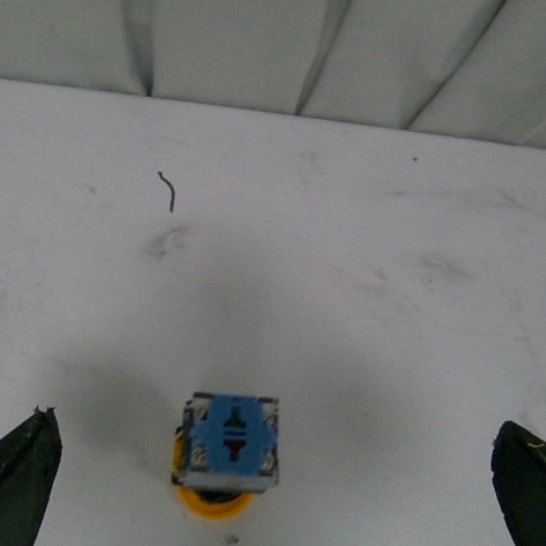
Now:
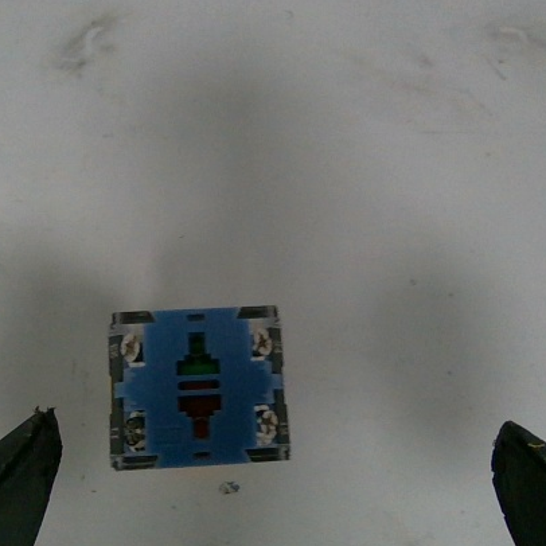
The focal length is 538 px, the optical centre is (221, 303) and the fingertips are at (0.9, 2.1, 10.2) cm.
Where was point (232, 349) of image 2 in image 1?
[253, 418]
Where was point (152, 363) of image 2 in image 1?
[211, 420]
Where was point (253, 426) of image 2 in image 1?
[261, 458]
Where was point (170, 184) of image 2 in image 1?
[211, 333]
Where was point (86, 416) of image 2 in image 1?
[140, 478]
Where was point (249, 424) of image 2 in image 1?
[259, 457]
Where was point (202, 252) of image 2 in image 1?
[227, 378]
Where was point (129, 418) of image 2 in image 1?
[194, 445]
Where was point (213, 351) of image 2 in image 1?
[243, 417]
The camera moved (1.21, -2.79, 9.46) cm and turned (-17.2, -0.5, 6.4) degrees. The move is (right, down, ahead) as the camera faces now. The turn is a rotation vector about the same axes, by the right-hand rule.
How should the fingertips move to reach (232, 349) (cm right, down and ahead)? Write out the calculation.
In image 1: (253, 418)
Lens distortion: small
Without the rotation = (253, 418) rotated by (17.2, 0.5, -6.4) degrees = (261, 251)
Shift in y = 251 - 349 = -98 px
Pixels from centre = 251 - 303 = -52 px
Depth = (focal length · move down - pixels from centre · move ahead) / shift = (538 · (-2.79) - (-52) · 9.46) / (-98) = (-1501.02 - (-491.92)) / (-98) = -1009.1 / (-98) = 10.3 cm
Right of the camera = (x - centre x) · depth / focal length = (232 - 221) · 10.3 / 538 = 0.2 cm
Down from the camera = (y - centre y) · depth / focal length = (349 - 303) · 10.3 / 538 = 0.9 cm
Offset = (right, down, depth) - fingertips = (0.2, 0.9, 10.3) - (0.9, 2.1, 10.2) = (-0.7, -1.2, 0.1) cm
Would closing now pinch that exact spot? maybe
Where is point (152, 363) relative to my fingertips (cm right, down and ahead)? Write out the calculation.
In image 1: (211, 420)
Lens distortion: small
Without the rotation = (211, 420) rotated by (17.2, 0.5, -6.4) degrees = (220, 257)
Shift in y = 257 - 363 = -106 px
Pixels from centre = 257 - 303 = -46 px
Depth = (focal length · move down - pixels from centre · move ahead) / shift = (538 · (-2.79) - (-46) · 9.46) / (-106) = (-1501.02 - (-435.16)) / (-106) = -1065.86 / (-106) = 10.1 cm
Right of the camera = (x - centre x) · depth / focal length = (152 - 221) · 10.1 / 538 = -1.3 cm
Down from the camera = (y - centre y) · depth / focal length = (363 - 303) · 10.1 / 538 = 1.1 cm
Offset = (right, down, depth) - fingertips = (-1.3, 1.1, 10.1) - (0.9, 2.1, 10.2) = (-2.2, -1.0, -0.1) cm
Would closing now pinch that exact spot? maybe
